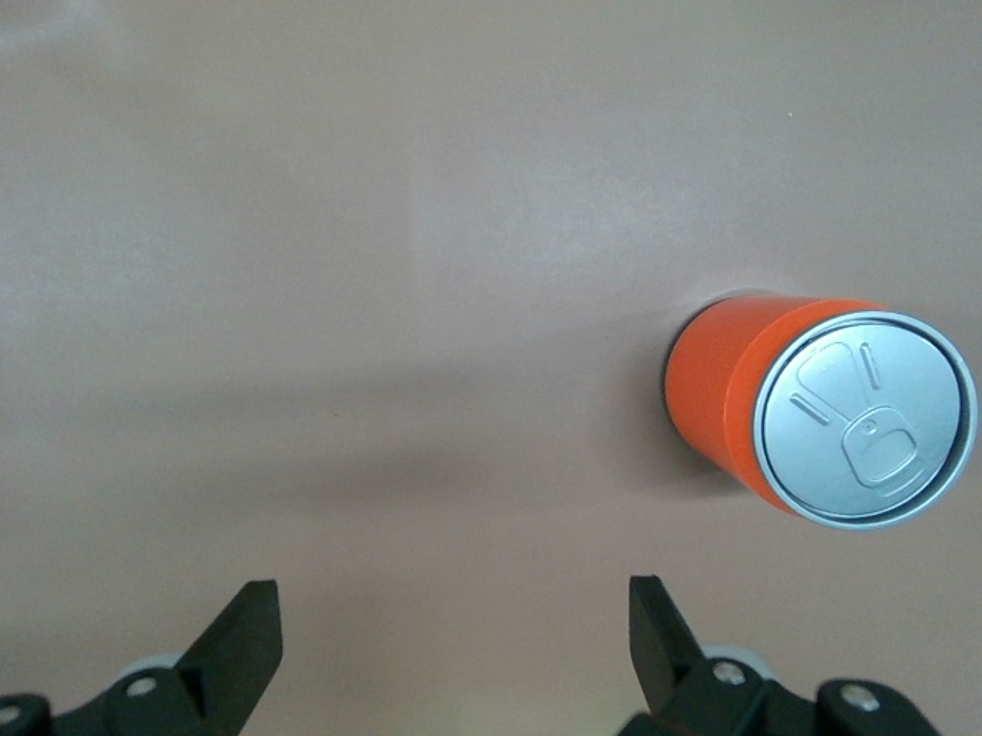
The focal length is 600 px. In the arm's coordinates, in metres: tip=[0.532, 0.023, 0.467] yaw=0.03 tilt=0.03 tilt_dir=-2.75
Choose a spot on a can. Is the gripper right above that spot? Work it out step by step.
Can: pixel (837, 405)
Spot straight below the gripper: (491, 370)
Offset right in the picture ≈ 0.260 m
Offset up in the picture ≈ -0.005 m
Picture right, in the arm's axes = (cos(yaw), sin(yaw)) = (cos(0.03), sin(0.03)) = (1.000, 0.030)
Picture up, in the arm's axes = (-sin(yaw), cos(yaw)) = (-0.030, 1.000)
Move = offset right × picture right + offset up × picture up = 0.260 × (1.000, 0.030) + (-0.005) × (-0.030, 1.000) = (0.260, 0.003) m
Target = tip + move = (0.532, 0.023) + (0.260, 0.003) = (0.792, 0.026) m
Length of the move = √(0.260² + 0.003²) = 0.260 m
Lined up (within 0.02 m)? 0.260 ≥ 0.02, so no
